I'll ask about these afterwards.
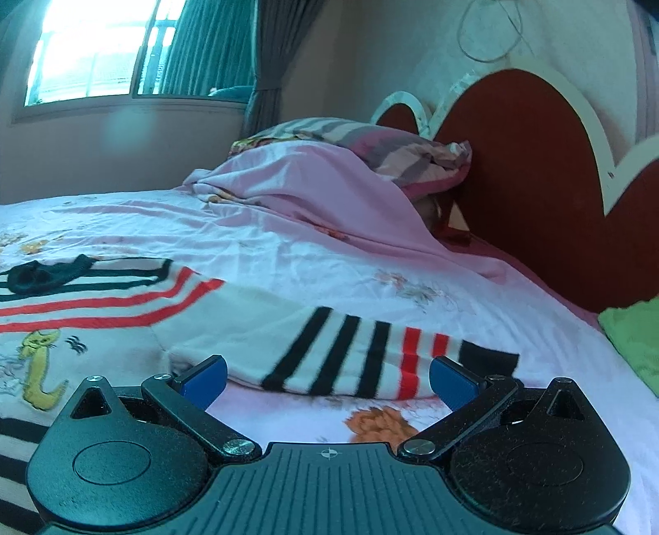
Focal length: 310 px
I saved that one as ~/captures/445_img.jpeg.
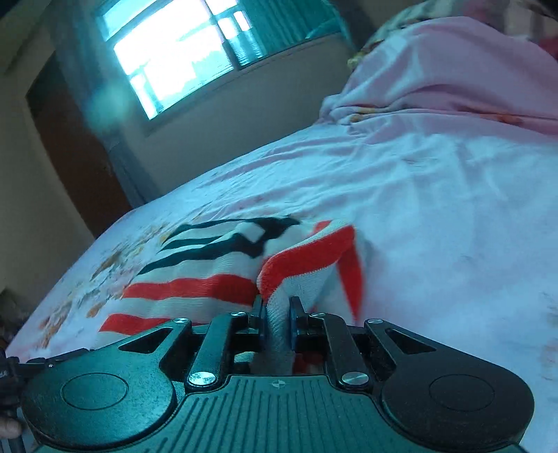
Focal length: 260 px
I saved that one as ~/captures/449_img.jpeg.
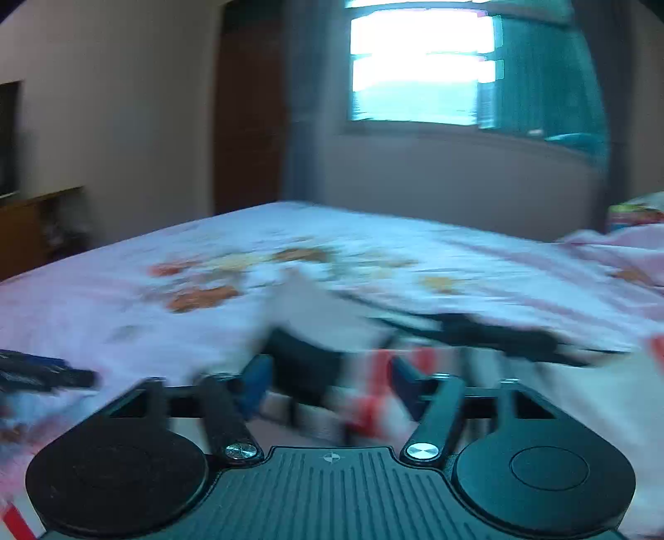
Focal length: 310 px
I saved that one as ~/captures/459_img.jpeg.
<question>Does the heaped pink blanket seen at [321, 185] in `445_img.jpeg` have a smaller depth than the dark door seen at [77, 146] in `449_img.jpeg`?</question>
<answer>yes</answer>
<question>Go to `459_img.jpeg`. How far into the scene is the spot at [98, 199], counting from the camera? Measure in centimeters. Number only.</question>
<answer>164.2</answer>
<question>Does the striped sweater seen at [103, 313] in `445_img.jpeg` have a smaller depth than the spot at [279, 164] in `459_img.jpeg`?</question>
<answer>yes</answer>
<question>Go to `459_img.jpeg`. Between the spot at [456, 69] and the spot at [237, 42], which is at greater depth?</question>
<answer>spot at [237, 42]</answer>
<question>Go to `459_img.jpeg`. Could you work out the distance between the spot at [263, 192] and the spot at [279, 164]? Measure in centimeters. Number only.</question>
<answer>24.1</answer>
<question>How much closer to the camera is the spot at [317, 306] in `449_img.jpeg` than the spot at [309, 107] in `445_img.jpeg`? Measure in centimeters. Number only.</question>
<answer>155.2</answer>
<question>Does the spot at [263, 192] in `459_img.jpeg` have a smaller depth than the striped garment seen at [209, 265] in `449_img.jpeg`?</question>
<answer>no</answer>
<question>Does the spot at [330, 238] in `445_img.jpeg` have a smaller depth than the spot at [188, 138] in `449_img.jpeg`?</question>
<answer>yes</answer>
